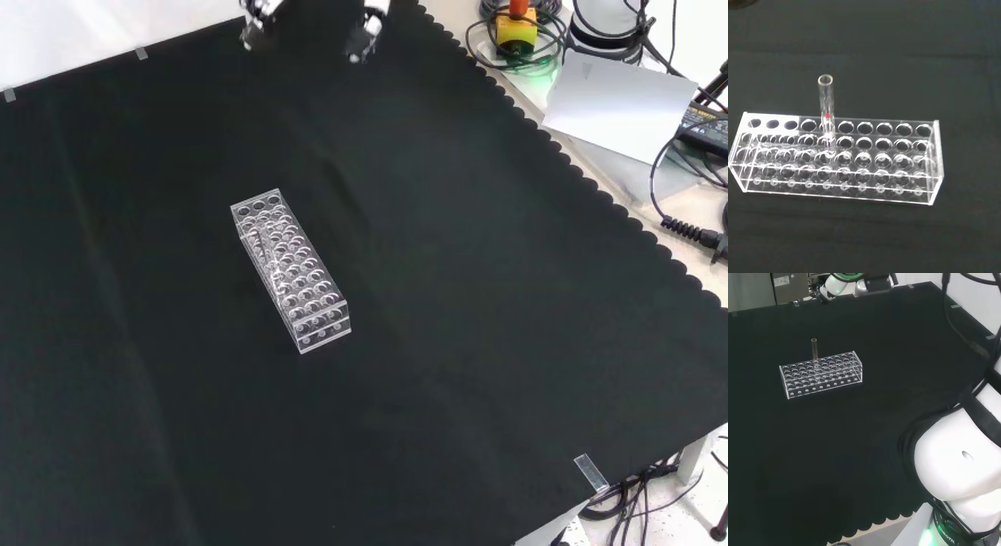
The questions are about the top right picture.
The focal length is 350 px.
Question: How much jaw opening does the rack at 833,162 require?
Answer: 4.1 inches

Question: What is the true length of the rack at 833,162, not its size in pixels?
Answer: 9.7 inches

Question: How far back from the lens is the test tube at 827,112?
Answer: 15.9 inches

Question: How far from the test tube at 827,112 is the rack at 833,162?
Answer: 2.6 inches

